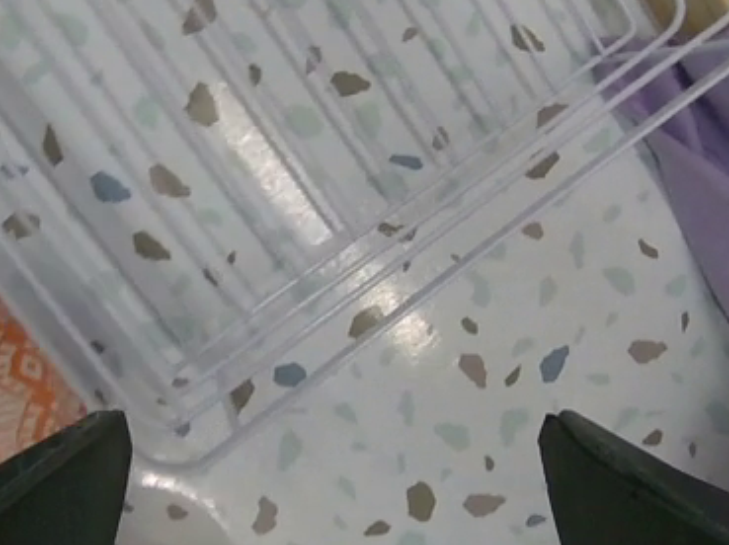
[INFO] pixel [587, 510]-to-pixel [601, 151] depth gap: 29 cm.
[INFO] 3D distance between pixel [650, 265] and pixel [22, 526]: 38 cm.
[INFO] depth reading for pixel [78, 18]: 35 cm.
[INFO] pixel [650, 265] depth value: 42 cm.
